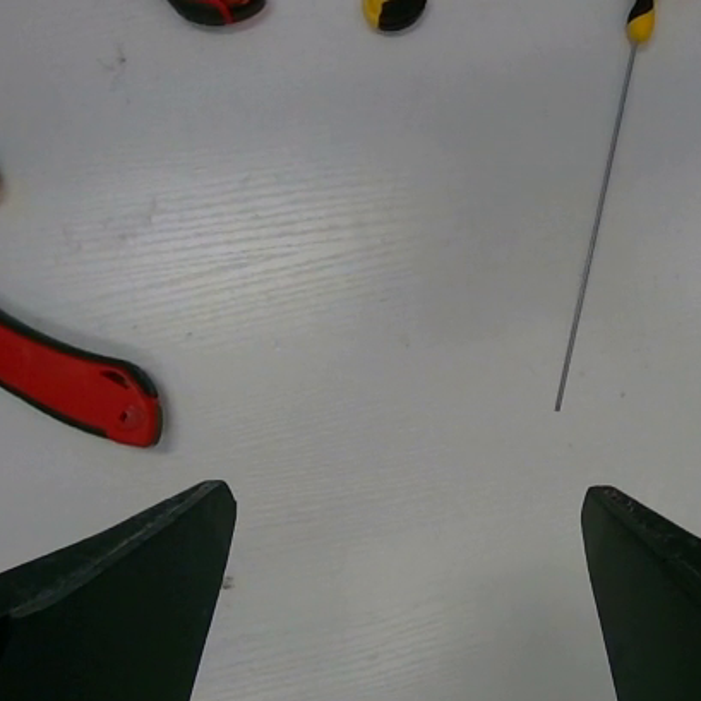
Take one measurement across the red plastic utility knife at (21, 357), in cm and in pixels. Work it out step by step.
Real size ≈ 3.1 cm
Edges: (7, 390), (34, 331)
Size in the image = √((34 - 7)² + (390 - 331)²) = 65 px
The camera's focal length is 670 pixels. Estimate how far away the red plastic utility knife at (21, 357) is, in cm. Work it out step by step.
Distance from the camera = focal length × real size / size in the image = 670 × 3.1 / 65 = 32.0 cm
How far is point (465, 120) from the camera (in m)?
0.352
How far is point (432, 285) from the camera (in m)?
0.352
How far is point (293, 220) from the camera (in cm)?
34.6
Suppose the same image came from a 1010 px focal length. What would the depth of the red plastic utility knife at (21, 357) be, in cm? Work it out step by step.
Distance from the camera = focal length × real size / size in the image = 1010 × 3.1 / 65 = 48.2 cm
